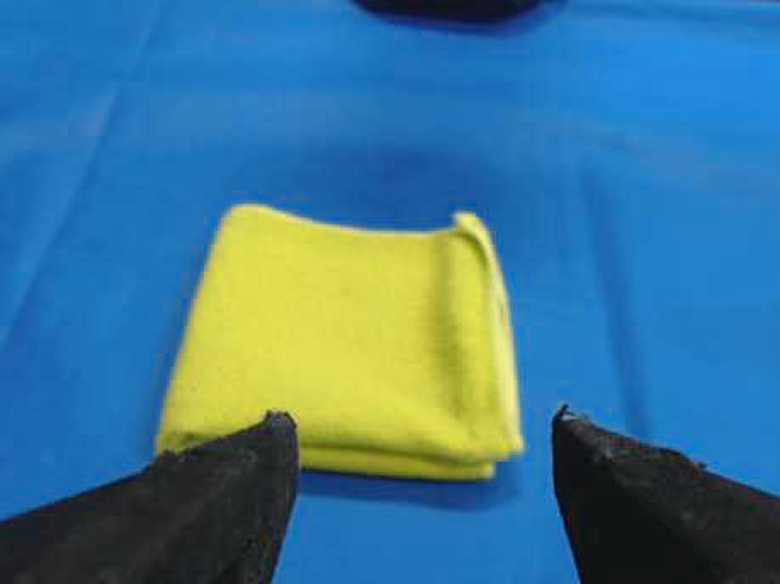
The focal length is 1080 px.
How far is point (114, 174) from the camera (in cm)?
59.9
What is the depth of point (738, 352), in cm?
52.3
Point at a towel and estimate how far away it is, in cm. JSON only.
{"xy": [374, 335], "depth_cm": 48.1}
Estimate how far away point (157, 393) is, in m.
0.479
